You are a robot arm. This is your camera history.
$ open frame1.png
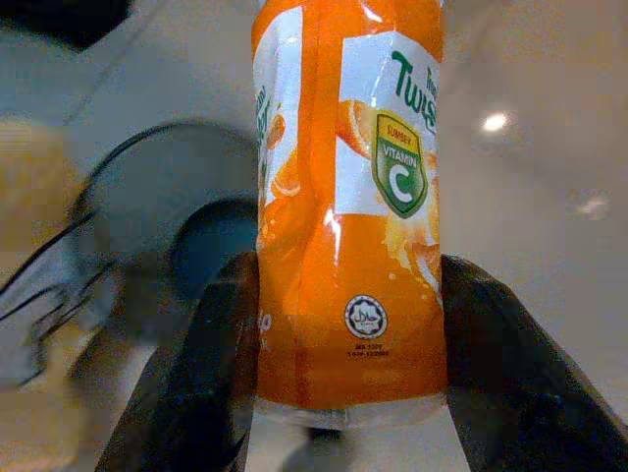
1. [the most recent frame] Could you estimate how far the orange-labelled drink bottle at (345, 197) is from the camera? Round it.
It's 8 cm away.
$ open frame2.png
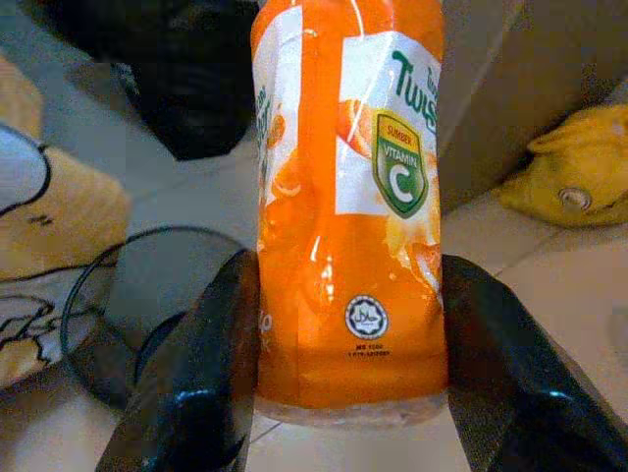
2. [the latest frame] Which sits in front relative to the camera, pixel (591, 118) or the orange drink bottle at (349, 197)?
Looks like the orange drink bottle at (349, 197).
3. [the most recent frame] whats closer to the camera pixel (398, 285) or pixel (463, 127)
Pixel (398, 285) is in front.
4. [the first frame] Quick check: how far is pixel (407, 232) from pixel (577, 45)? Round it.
It's about 105 cm.
